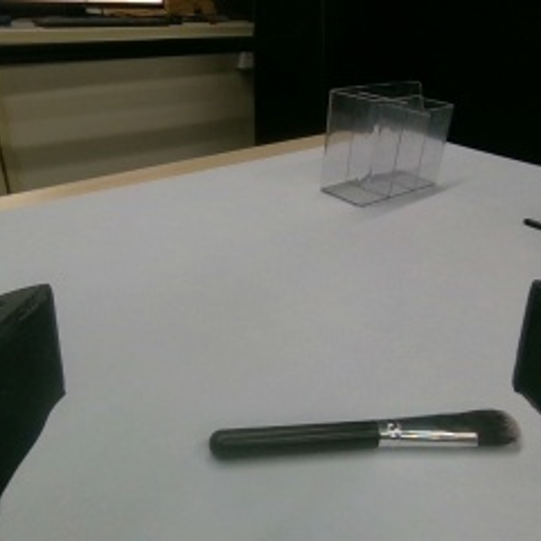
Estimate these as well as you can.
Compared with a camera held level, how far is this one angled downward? 29°
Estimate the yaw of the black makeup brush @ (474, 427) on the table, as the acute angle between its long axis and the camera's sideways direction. 7°
